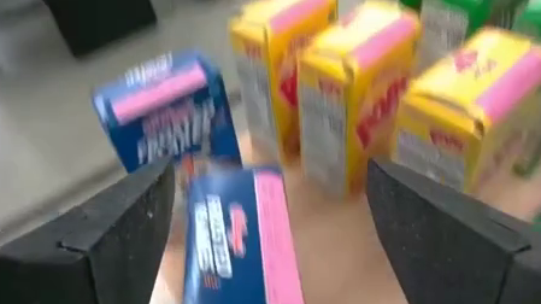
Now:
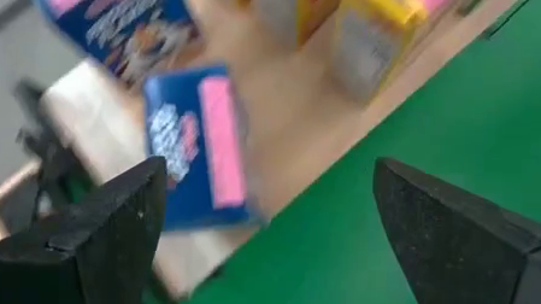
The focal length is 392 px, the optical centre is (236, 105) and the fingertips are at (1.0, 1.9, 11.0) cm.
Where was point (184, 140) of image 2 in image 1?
[232, 235]
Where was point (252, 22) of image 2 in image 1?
[298, 178]
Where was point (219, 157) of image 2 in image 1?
[275, 255]
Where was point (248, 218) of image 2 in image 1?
out of view
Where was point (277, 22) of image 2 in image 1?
[326, 170]
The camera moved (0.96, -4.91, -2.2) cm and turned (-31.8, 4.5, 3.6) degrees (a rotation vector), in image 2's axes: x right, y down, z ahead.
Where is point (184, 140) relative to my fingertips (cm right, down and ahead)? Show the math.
Same point in image 1: (232, 235)
Lens distortion: small
Corrected for the turn = (232, 235) rotated by (31.8, -4.5, -3.6) degrees = (202, 12)
Parallax in y = 12 - 140 = -128 px
Pixels from centre = 12 - 105 = -93 px
Depth = (focal length · move down - pixels from centre · move ahead) / parallax = (392 · (-4.91) - (-93) · (-2.2)) / (-128) = (-1924.72 - 204.6) / (-128) = -2129.32 / (-128) = 16.6 cm
Right of the camera = (x - centre x) · depth / focal length = (184 - 236) · 16.6 / 392 = -2.2 cm
Down from the camera = (y - centre y) · depth / focal length = (140 - 105) · 16.6 / 392 = 1.5 cm
From the fingertips = (right, down, depth) - fingertips = (-2.2, 1.5, 16.6) - (1.0, 1.9, 11.0) = (-3.2, -0.4, 5.6) cm
Between the fingers? no
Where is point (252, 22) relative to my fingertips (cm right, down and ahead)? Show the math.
Same point in image 1: (298, 178)
Lens distortion: small
Corrected for the turn = (298, 178) rotated by (31.8, -4.5, -3.6) degrees = (266, -50)
Parallax in y = -50 - 22 = -72 px
Pixels from centre = -50 - 105 = -155 px
Depth = (focal length · move down - pixels from centre · move ahead) / parallax = (392 · (-4.91) - (-155) · (-2.2)) / (-72) = (-1924.72 - 341) / (-72) = -2265.72 / (-72) = 31.5 cm
Right of the camera = (x - centre x) · depth / focal length = (252 - 236) · 31.5 / 392 = 1.3 cm
Down from the camera = (y - centre y) · depth / focal length = (22 - 105) · 31.5 / 392 = -6.7 cm
From the fingertips = (right, down, depth) - fingertips = (1.3, -6.7, 31.5) - (1.0, 1.9, 11.0) = (0.3, -8.6, 20.5) cm
Between the fingers? no
